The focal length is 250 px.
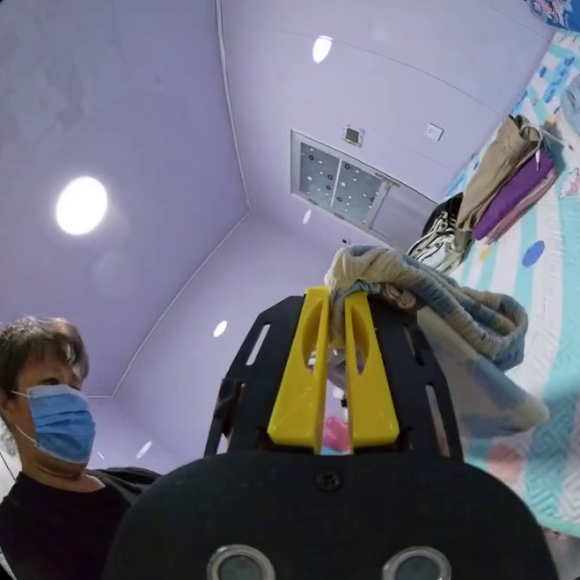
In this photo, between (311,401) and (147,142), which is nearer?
(311,401)

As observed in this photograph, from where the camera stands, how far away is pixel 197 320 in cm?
327.4

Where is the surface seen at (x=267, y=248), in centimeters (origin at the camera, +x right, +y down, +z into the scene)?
(-33.3, -58.2, 350.6)

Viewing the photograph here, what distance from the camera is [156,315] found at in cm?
323.2

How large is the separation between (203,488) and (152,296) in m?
3.44

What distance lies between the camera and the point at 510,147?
0.42 m

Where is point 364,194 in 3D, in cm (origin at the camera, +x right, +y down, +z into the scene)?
(69.1, -92.2, 219.0)

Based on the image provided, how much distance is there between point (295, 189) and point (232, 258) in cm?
135.3

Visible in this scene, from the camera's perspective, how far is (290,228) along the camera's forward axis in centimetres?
346.7

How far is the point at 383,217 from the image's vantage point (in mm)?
2294

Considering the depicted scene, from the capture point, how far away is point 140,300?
2839 millimetres

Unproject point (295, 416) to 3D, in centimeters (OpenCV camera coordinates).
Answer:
(0.0, 3.5, 6.5)

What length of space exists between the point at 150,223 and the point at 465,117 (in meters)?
2.86

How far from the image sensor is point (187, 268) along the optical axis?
330.7 centimetres

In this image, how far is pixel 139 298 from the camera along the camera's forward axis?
9.204 feet

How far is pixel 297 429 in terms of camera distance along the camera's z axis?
6.1 cm

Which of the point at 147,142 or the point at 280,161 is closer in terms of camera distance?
the point at 147,142

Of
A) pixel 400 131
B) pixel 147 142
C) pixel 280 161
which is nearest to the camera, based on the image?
pixel 400 131

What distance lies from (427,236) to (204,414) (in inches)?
124.67

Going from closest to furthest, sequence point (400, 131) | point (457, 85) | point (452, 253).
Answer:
point (452, 253) → point (457, 85) → point (400, 131)

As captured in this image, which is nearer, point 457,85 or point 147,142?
point 457,85

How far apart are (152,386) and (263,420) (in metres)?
3.79

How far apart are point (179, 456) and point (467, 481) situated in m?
3.83
